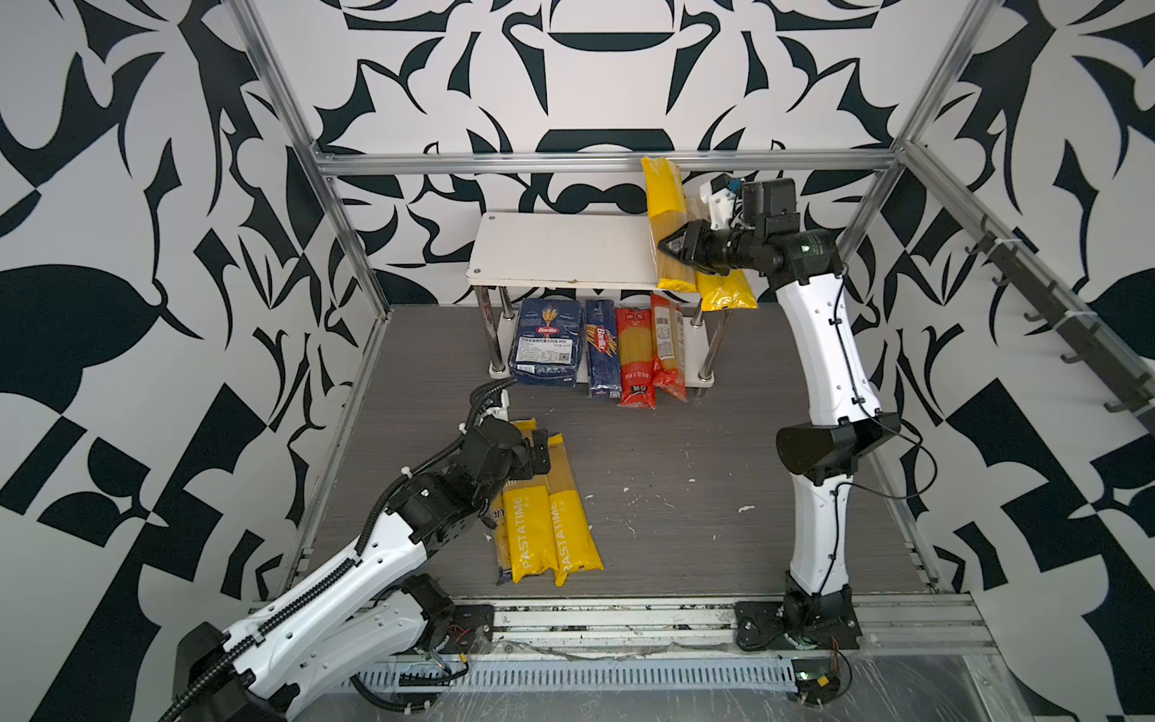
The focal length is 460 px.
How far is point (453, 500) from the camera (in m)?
0.534
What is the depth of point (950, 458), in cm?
75.6
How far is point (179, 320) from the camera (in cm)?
64.4
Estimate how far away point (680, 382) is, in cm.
94.4
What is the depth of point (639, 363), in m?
1.001
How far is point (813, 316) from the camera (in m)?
0.546
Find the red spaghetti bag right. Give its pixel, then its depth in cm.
(636, 354), 101.6 cm
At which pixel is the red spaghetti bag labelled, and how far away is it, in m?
(667, 323), 1.052 m
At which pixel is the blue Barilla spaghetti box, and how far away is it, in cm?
(601, 320), 106.6 cm
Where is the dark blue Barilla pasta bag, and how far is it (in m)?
(545, 332), 0.997 m
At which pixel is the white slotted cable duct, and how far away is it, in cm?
(462, 675), 70.9 cm
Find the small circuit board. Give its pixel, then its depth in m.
(816, 680), 0.710 m
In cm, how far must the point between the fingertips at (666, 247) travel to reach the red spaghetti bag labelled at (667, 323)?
29.4
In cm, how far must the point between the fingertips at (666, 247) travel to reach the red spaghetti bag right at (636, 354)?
29.6
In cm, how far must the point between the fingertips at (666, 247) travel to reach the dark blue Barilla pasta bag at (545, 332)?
33.7
